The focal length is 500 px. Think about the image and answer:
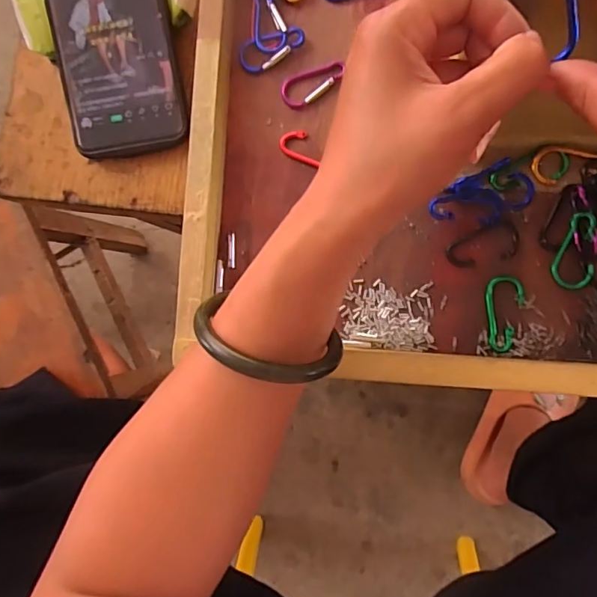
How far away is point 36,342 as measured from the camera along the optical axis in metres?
0.574

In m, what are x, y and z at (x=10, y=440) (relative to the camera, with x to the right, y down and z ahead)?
(-0.195, 0.095, 0.356)

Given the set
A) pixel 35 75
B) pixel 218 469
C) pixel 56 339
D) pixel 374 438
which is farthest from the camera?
pixel 374 438

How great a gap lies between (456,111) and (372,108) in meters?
0.033

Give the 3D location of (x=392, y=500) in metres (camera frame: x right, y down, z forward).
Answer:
(0.148, 0.315, 0.814)

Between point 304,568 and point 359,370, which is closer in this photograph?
point 359,370

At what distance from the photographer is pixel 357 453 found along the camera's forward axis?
32.14 inches

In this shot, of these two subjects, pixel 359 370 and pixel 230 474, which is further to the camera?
pixel 359 370

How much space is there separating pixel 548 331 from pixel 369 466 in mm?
576

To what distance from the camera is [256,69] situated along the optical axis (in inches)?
12.62

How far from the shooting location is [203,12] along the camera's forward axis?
0.301 metres

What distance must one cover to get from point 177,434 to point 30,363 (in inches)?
16.54

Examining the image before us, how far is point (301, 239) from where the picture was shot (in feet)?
0.676

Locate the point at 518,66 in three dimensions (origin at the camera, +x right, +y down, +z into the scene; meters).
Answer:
(0.081, -0.085, 0.177)

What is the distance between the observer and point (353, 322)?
30.9 centimetres

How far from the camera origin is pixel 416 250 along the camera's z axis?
30.7 cm

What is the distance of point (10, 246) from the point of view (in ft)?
1.885

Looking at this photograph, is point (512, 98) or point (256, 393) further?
point (256, 393)

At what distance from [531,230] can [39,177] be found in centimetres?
33.2

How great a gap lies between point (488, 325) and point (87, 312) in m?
0.731

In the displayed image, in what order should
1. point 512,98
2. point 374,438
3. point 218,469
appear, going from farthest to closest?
point 374,438, point 218,469, point 512,98

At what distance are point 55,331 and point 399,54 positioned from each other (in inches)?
19.67

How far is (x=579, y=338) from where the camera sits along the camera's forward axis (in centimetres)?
29.1
